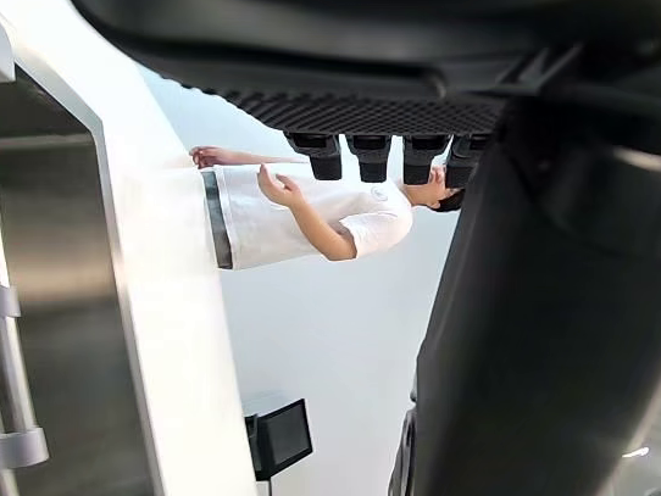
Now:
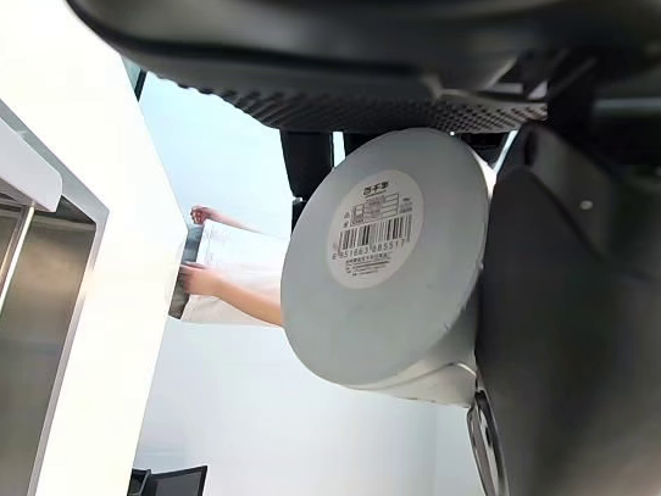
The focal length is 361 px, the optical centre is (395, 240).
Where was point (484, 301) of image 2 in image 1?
moved
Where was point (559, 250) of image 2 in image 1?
moved
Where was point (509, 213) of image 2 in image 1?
moved
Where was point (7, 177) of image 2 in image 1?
out of view
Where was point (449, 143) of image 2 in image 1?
moved
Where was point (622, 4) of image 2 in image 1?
on the gripper
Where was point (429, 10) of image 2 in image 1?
on the gripper
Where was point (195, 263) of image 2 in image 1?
[224, 211]
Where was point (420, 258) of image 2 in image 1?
out of view
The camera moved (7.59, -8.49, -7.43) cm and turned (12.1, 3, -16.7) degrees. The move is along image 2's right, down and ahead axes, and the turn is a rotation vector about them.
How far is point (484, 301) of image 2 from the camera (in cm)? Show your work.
In image 1: it moved, so can't triangulate
Depth by eye: about 6.2 cm
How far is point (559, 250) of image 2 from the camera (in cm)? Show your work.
In image 1: it moved, so can't triangulate
Depth by eye: about 5.0 cm
